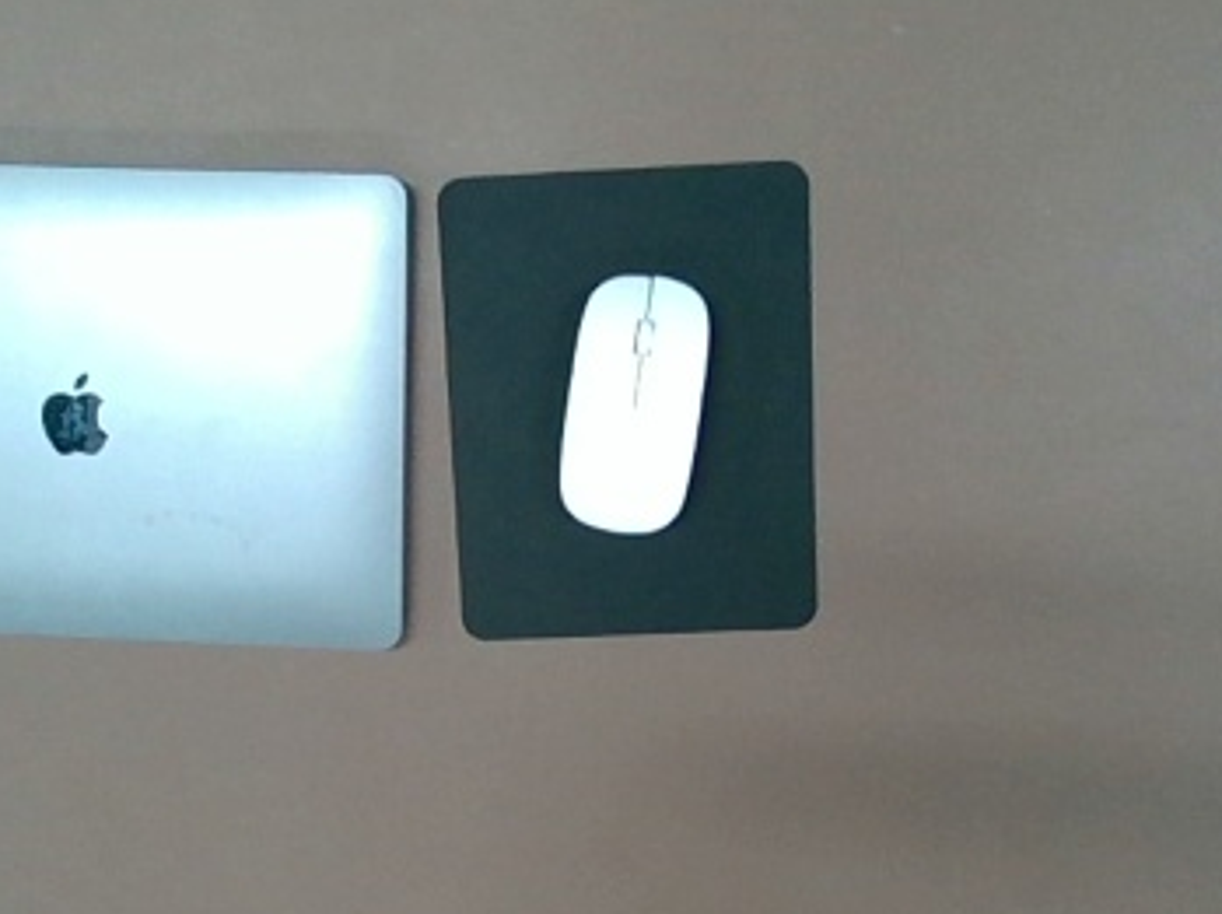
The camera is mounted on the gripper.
### If this photo were printed as a transparency, would the silver laptop appear on the left or right when viewed face-up?
left

### To put the silver laptop on the opposite side of the white mouse in the camera's view, should it be moved right or left?
right

### Claim one: the white mouse is longer than the silver laptop. Claim two: the white mouse is shorter than the silver laptop. Which one can be accepted, claim one or claim two?
claim two

### Scanned at equal distance, which of the white mouse or the silver laptop would fill more pixels of a time-of-flight sensor's image?
the silver laptop

